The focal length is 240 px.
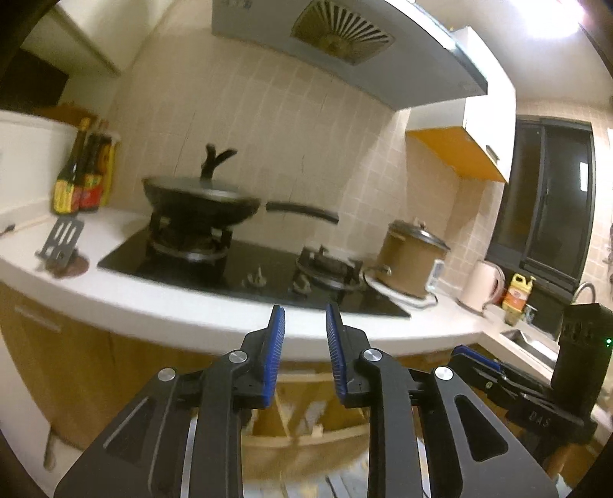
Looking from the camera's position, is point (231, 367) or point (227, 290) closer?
point (231, 367)

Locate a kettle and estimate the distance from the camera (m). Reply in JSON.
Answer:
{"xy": [481, 285], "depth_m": 0.847}

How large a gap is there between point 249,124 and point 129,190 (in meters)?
0.504

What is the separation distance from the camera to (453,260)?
116.4 cm

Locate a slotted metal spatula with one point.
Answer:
[63,239]

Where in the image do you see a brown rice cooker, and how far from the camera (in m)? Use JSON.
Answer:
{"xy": [412, 261], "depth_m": 0.768}

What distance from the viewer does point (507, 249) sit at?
1.093m

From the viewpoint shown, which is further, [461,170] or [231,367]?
[461,170]

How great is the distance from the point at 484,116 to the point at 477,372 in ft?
3.622

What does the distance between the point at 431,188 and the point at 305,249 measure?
879mm

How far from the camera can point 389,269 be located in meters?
0.813

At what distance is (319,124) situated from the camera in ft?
2.710

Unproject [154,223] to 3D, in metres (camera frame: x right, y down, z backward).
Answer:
(-0.387, -0.078, -0.508)

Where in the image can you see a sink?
[529, 341]

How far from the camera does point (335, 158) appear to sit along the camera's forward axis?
35.17 inches

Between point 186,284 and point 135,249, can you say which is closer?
point 186,284

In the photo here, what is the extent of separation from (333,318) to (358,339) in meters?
0.018

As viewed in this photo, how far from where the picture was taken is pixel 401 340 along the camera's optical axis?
44.9 centimetres

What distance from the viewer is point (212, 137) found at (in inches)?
28.07

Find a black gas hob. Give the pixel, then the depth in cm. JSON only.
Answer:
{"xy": [249, 276], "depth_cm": 45.6}

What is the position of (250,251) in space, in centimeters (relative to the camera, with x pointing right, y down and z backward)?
(-16.5, -0.7, -68.3)

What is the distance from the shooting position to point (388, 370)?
0.070 metres
